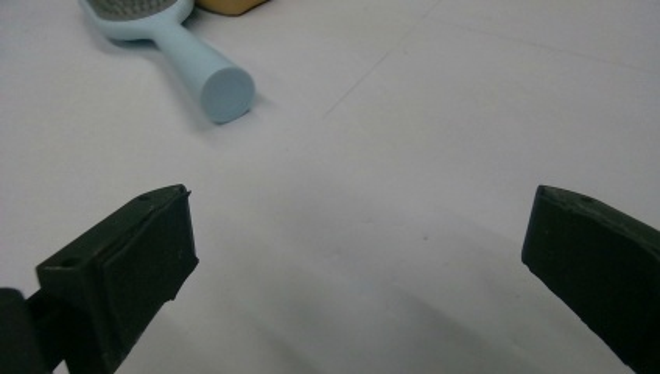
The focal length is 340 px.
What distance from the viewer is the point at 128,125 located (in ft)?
0.609

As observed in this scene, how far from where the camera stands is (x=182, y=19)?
0.776 ft

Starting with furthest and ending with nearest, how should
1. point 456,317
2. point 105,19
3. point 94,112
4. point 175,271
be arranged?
point 105,19 > point 94,112 > point 456,317 > point 175,271

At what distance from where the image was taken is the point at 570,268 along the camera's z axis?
0.076 m

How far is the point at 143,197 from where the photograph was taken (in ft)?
0.267

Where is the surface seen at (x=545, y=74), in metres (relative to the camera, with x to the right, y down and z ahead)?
(0.130, -0.068, 0.202)

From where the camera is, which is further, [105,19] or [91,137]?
[105,19]

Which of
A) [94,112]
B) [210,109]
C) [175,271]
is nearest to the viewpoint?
[175,271]

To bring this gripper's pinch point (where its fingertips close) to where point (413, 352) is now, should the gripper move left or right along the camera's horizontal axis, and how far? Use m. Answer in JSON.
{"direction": "right", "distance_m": 0.018}

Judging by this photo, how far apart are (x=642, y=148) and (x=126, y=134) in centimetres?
26.0

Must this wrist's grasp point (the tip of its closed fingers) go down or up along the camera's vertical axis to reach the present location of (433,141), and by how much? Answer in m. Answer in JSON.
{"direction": "up", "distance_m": 0.030}

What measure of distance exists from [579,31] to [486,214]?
0.596 ft

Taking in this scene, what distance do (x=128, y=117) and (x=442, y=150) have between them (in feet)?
0.563

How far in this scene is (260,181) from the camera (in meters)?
0.157

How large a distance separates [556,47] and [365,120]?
0.480ft

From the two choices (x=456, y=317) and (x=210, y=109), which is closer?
(x=456, y=317)

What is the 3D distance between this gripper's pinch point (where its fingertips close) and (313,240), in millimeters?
32

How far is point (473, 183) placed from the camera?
15.2 centimetres

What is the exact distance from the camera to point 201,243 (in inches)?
5.41

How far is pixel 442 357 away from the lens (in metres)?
0.109

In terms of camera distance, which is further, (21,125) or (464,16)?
(464,16)

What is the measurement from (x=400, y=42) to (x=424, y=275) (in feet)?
0.550

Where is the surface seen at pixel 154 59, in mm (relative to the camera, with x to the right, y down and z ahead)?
(-118, -86, 227)

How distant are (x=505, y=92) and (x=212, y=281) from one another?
0.181 metres

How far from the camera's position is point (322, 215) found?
14.4cm

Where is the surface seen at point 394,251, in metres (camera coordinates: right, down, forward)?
(0.026, 0.025, 0.133)

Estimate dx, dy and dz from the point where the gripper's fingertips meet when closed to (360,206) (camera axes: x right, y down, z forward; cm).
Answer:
(0.5, 0.2, 3.4)
